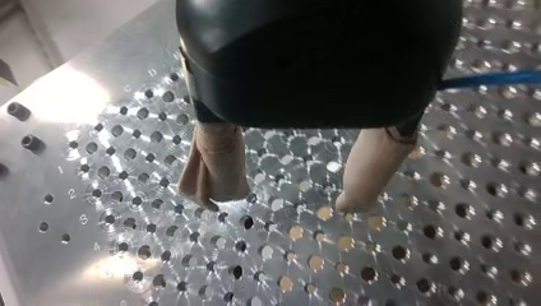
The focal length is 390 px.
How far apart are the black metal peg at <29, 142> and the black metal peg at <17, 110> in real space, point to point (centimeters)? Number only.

2.8

